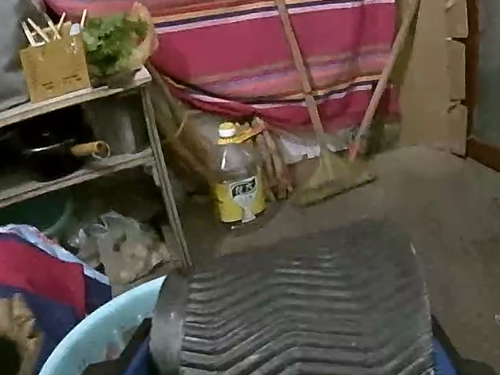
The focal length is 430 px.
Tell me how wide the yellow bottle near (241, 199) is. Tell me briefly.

From the image, the width of the yellow bottle near (241, 199) is estimated at 0.13 m.

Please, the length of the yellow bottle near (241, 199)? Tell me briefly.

The longest visible dimension of the yellow bottle near (241, 199) is 0.30 m.

